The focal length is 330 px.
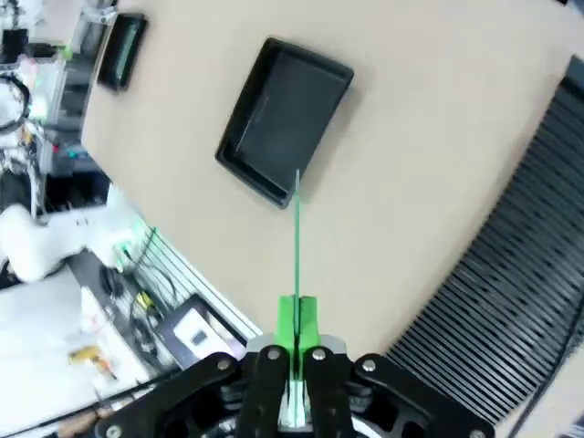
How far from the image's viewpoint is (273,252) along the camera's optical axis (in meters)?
0.460

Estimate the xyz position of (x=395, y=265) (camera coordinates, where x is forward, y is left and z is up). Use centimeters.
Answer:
(36.7, -12.1, -4.5)

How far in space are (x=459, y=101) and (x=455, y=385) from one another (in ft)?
1.059

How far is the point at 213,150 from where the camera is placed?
0.498m

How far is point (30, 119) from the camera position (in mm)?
1294

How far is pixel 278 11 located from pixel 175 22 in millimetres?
249

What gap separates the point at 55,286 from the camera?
9.474 feet

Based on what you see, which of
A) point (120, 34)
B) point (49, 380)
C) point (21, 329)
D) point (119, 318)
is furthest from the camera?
point (21, 329)

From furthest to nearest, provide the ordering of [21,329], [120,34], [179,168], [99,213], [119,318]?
[21,329]
[119,318]
[99,213]
[120,34]
[179,168]

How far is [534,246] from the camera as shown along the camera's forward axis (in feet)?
0.860

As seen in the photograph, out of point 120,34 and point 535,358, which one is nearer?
point 535,358

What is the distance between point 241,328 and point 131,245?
1.439ft

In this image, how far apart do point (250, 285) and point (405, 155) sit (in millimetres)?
295

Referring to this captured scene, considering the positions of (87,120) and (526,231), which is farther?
(87,120)

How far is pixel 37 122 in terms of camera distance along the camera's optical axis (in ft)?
4.350

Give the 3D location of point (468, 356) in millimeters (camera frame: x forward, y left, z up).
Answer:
(307, -197, -143)

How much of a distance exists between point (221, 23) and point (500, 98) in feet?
1.417

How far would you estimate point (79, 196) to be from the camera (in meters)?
2.378

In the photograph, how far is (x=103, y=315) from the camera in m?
1.062

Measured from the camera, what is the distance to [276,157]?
434 millimetres

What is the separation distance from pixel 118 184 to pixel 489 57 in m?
0.743

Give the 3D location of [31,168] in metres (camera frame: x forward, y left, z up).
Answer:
(1.489, 1.564, 0.356)

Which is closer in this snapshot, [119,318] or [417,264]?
[417,264]
